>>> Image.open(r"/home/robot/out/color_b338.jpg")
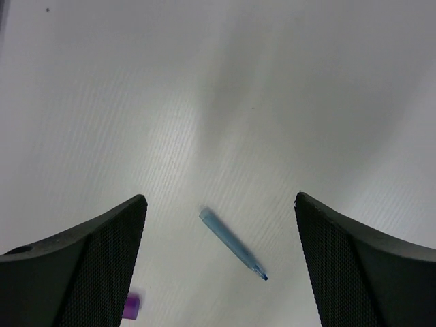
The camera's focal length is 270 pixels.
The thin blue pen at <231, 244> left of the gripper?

Nope.

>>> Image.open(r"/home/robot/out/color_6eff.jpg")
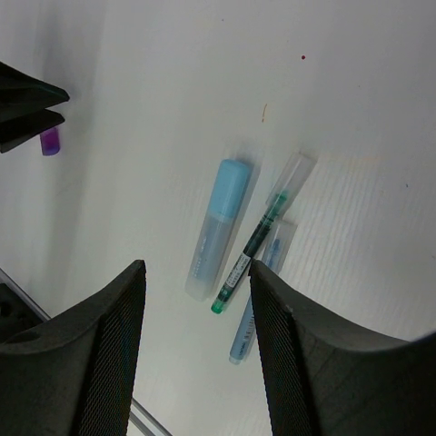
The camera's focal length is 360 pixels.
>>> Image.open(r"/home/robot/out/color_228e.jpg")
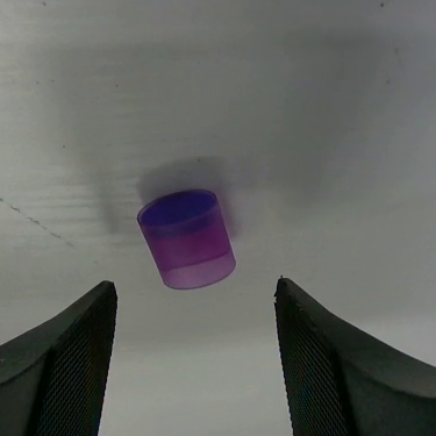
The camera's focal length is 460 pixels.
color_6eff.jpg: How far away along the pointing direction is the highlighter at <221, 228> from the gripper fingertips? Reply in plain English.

About 3.6 in along the axis.

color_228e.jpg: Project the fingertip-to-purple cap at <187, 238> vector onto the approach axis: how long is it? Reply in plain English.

Looks like 0.3 in.

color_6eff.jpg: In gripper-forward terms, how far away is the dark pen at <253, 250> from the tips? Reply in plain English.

About 2.9 in.

